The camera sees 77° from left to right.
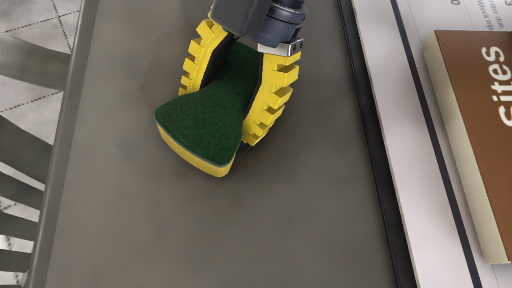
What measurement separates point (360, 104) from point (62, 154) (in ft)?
0.789

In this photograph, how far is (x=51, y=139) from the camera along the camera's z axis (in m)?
1.014

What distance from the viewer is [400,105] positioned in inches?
10.72

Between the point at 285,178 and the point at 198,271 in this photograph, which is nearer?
the point at 198,271

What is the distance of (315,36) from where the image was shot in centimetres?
30.5

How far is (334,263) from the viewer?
0.227 m

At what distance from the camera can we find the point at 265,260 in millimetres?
225

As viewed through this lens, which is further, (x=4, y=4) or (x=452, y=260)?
(x=4, y=4)

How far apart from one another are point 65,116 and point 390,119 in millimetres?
261

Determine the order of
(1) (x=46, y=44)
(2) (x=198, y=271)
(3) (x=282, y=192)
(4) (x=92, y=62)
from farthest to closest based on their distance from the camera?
(1) (x=46, y=44) > (4) (x=92, y=62) > (3) (x=282, y=192) > (2) (x=198, y=271)

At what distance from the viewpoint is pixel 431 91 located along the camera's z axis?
0.919 ft

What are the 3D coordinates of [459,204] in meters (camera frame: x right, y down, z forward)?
(0.153, 0.045, 0.242)

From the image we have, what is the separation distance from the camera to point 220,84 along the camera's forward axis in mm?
239

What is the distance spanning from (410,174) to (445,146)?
4.2 cm

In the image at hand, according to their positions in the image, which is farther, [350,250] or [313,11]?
[313,11]

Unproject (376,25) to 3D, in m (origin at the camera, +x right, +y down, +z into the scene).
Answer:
(0.114, -0.112, 0.305)

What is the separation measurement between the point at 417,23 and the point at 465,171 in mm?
151

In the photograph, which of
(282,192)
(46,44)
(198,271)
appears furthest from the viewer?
(46,44)

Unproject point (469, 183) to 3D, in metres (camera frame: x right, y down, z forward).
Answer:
(0.159, 0.029, 0.240)

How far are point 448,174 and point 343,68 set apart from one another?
0.405 feet

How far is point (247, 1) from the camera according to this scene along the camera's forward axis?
159 millimetres

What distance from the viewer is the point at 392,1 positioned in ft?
1.045

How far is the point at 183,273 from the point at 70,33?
1243 millimetres
